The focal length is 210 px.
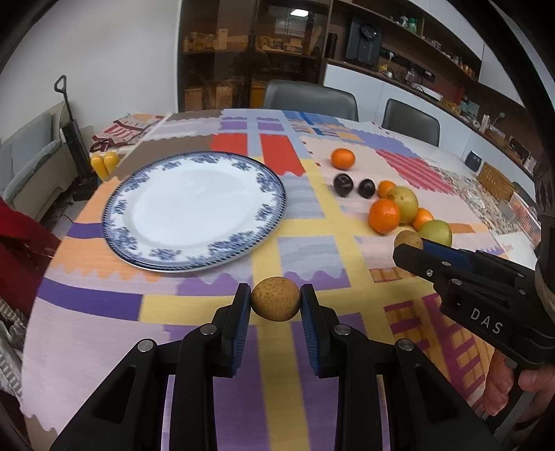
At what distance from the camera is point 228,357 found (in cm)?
6.7

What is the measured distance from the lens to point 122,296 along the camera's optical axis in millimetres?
142

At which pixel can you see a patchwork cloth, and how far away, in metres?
[305,249], 0.202 metres

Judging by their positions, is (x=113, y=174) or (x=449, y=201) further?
(x=449, y=201)

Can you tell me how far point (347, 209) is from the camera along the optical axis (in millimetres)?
257

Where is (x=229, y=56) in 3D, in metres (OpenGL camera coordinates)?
(-0.269, 1.066, -0.910)

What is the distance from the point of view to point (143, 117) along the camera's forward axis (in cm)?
110.9

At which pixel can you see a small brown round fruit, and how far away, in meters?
(276, 298), 0.105 meters

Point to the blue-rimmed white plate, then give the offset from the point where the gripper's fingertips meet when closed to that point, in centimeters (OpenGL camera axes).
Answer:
(194, 207), offset (-8.8, 6.5, -9.1)

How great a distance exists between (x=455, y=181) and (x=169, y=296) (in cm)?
72.2

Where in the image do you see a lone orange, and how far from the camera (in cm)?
[342, 159], 31.4 cm

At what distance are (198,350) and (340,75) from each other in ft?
4.310

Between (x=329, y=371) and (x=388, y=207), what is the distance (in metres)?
0.199

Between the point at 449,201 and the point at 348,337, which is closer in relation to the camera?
the point at 348,337

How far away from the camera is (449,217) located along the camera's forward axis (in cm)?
29.1

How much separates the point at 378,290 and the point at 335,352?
5.06 inches

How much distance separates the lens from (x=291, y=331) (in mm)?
145

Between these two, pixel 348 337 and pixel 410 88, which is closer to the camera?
pixel 348 337

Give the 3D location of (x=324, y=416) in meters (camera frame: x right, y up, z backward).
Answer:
(0.032, -0.119, -0.101)

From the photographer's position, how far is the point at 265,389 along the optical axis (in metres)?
0.114

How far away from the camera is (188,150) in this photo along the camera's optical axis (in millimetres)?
334

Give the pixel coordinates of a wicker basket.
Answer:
[496, 180]
